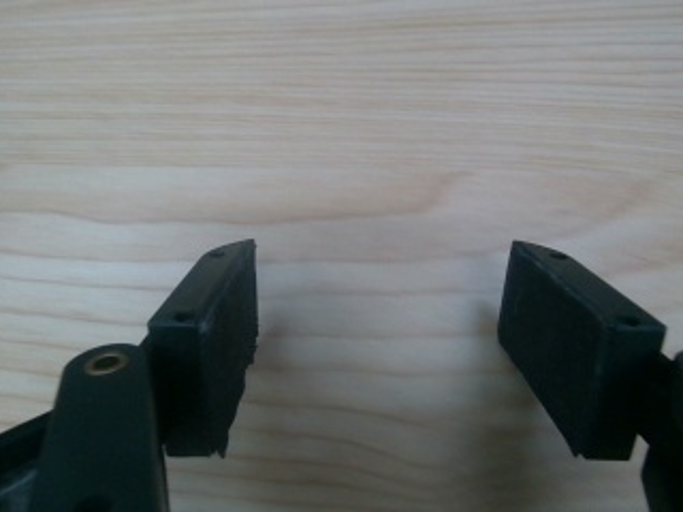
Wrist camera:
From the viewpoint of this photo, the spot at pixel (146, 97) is 14.8 cm away.
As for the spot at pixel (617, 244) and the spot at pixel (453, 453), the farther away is the spot at pixel (617, 244).
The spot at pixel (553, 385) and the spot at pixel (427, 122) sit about 8.7 cm from each other.
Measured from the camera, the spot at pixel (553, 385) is 7.6 cm away.
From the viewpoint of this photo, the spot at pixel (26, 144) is 14.1 cm away.
